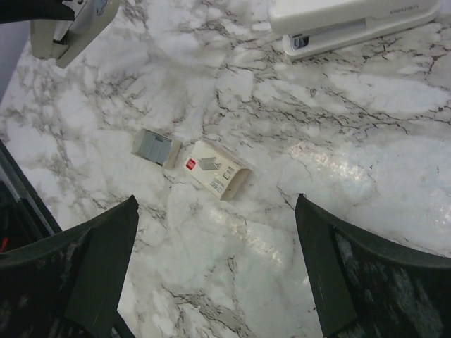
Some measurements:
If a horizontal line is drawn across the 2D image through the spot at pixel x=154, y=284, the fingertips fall above it.
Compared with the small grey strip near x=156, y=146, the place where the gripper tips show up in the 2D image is lower.
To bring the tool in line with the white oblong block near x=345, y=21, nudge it right.
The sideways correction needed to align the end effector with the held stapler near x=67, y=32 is 15.5 cm to the left.
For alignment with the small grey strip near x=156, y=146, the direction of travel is left.
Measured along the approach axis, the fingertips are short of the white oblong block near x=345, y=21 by 11.0 cm.
